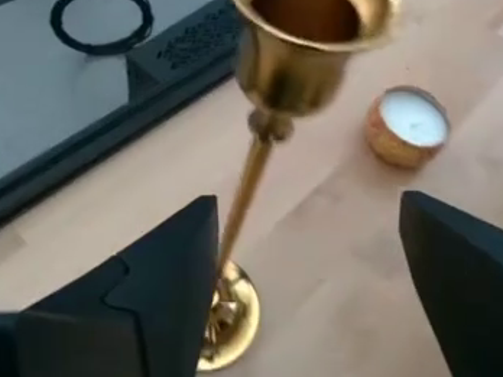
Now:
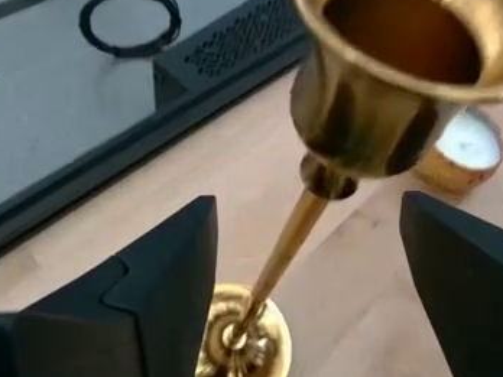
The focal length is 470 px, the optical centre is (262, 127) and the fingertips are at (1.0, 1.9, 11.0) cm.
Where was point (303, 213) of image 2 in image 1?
[253, 162]
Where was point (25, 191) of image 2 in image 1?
[4, 179]
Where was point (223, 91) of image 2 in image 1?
[194, 81]
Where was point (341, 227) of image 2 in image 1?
[303, 204]
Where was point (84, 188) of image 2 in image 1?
[64, 173]
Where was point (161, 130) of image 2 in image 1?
[136, 117]
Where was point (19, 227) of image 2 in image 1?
[1, 211]
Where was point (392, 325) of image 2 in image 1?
[350, 290]
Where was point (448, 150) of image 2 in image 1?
[400, 130]
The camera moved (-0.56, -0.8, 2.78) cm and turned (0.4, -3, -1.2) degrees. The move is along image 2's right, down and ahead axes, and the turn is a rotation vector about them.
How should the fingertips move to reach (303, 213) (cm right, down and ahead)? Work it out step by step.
Match in image 1: (253, 162)
Lens distortion: small
Without the rotation = (253, 162) rotated by (-0.4, 3, 1.2) degrees = (277, 165)
Parallax in y = 165 - 213 = -48 px
Pixels from centre = 165 - 127 = 38 px
Depth = (focal length * move down - pixels from centre * move ahead) / parallax = (470 * (-0.8) - 38 * 2.78) / (-48) = (-376 - 105.64) / (-48) = -481.64 / (-48) = 10.0 cm
Right of the camera = (x - centre x) * depth / focal length = (303 - 262) * 10.0 / 470 = 0.9 cm
Down from the camera = (y - centre y) * depth / focal length = (213 - 127) * 10.0 / 470 = 1.8 cm
From the fingertips = (right, down, depth) - fingertips = (0.9, 1.8, 10.0) - (1.0, 1.9, 11.0) = (-0.1, -0.1, -1.0) cm
Would closing now pinch that exact spot? yes
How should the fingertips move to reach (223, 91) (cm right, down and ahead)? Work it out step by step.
Match in image 1: (194, 81)
Lens distortion: small
Without the rotation = (194, 81) rotated by (-0.4, 3, 1.2) degrees = (220, 83)
Parallax in y = 83 - 91 = -8 px, too small to triangulate
Depth by eye ≈ 33.1 cm
Right of the camera = (x - centre x) * depth / focal length = (223 - 262) * 33.1 / 470 = -2.7 cm
Down from the camera = (y - centre y) * depth / focal length = (91 - 127) * 33.1 / 470 = -2.5 cm
From the fingertips = (right, down, depth) - fingertips = (-2.7, -2.5, 33.1) - (1.0, 1.9, 11.0) = (-3.7, -4.4, 22.1) cm
Would closing now pinch that exact spot? no
